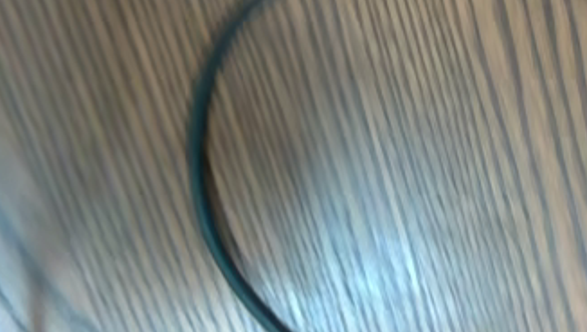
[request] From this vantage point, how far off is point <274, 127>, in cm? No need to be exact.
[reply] 16 centimetres
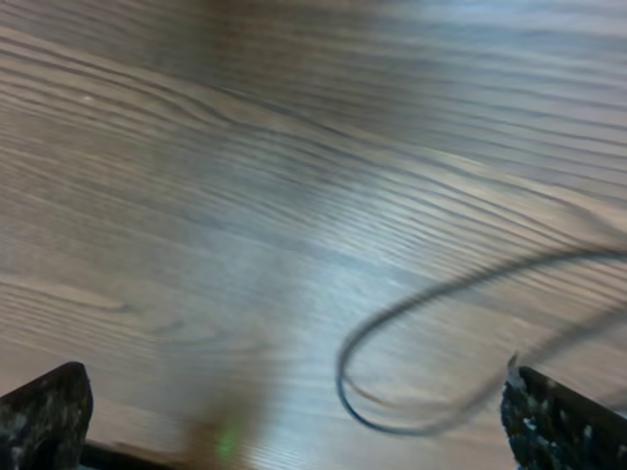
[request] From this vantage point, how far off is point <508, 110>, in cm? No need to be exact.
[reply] 19 centimetres
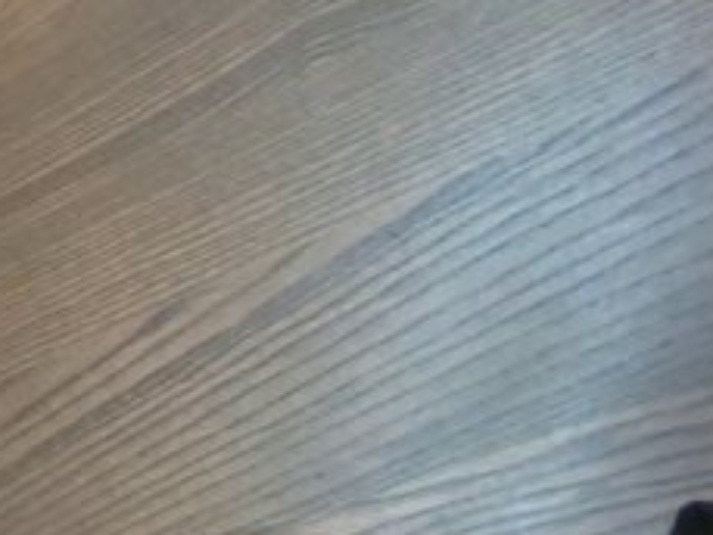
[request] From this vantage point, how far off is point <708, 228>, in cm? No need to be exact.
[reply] 46 centimetres
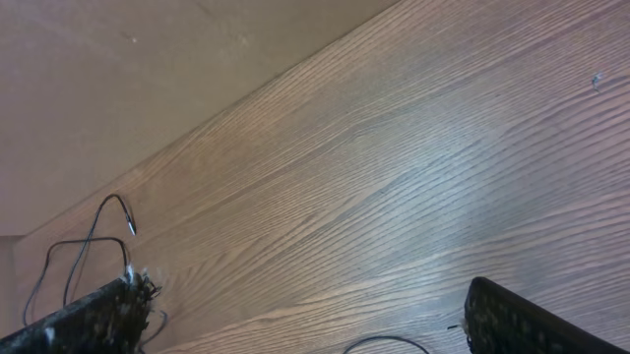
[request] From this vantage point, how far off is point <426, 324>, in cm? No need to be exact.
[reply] 43 centimetres
